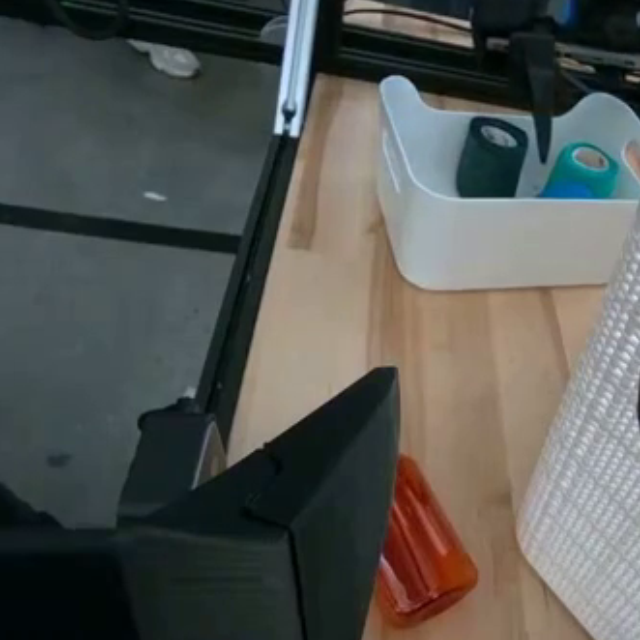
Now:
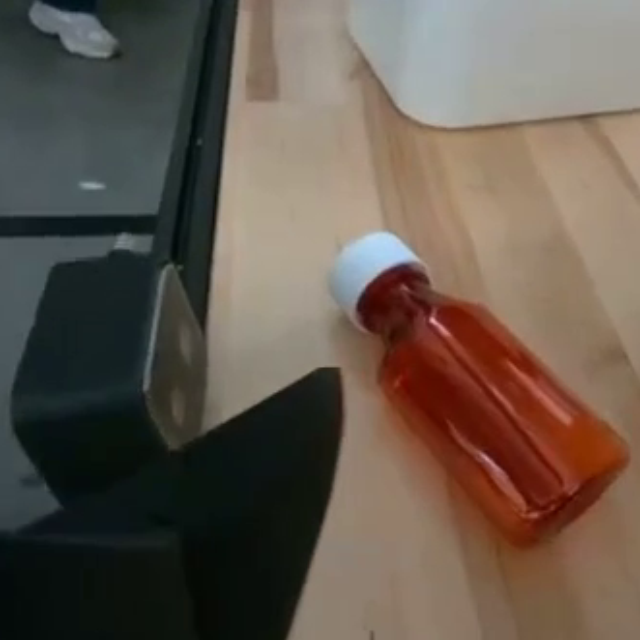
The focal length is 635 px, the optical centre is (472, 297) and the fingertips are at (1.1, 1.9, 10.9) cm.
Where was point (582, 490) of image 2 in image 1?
[440, 598]
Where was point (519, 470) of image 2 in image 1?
[403, 575]
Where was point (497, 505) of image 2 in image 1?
[385, 597]
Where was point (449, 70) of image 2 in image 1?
[436, 256]
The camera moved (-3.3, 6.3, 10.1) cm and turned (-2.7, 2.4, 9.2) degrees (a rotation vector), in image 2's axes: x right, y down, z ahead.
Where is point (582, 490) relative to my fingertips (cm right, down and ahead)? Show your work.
Match in image 1: (440, 598)
Lens distortion: small
Without the rotation = (440, 598) rotated by (2.7, -2.4, -9.2) degrees = (460, 566)
Shift in x = 460 - 582 = -122 px
Pixels from centre = 460 - 472 = -12 px
Depth = (focal length * move right - pixels from centre * move ahead) / shift = (635 * (-3.3) - (-12) * 10.1) / (-122) = (-2095.5 - (-121.2)) / (-122) = -1974.3 / (-122) = 16.2 cm
Right of the camera = (x - centre x) * depth / focal length = (582 - 472) * 16.2 / 635 = 2.8 cm
Down from the camera = (y - centre y) * depth / focal length = (490 - 297) * 16.2 / 635 = 4.9 cm
From the fingertips = (right, down, depth) - fingertips = (2.8, 4.9, 16.2) - (1.1, 1.9, 10.9) = (1.7, 3.0, 5.3) cm
Is that point where the fingertips would close? no
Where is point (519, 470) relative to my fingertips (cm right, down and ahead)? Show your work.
Match in image 1: (403, 575)
Lens distortion: small
Without the rotation = (403, 575) rotated by (2.7, -2.4, -9.2) degrees = (420, 551)
Shift in x = 420 - 519 = -99 px
Pixels from centre = 420 - 472 = -52 px
Depth = (focal length * move right - pixels from centre * move ahead) / shift = (635 * (-3.3) - (-52) * 10.1) / (-99) = (-2095.5 - (-525.2)) / (-99) = -1570.3 / (-99) = 15.9 cm
Right of the camera = (x - centre x) * depth / focal length = (519 - 472) * 15.9 / 635 = 1.2 cm
Down from the camera = (y - centre y) * depth / focal length = (470 - 297) * 15.9 / 635 = 4.3 cm
From the fingertips = (right, down, depth) - fingertips = (1.2, 4.3, 15.9) - (1.1, 1.9, 10.9) = (0.1, 2.4, 5.0) cm
Is that point where the fingertips would close? no
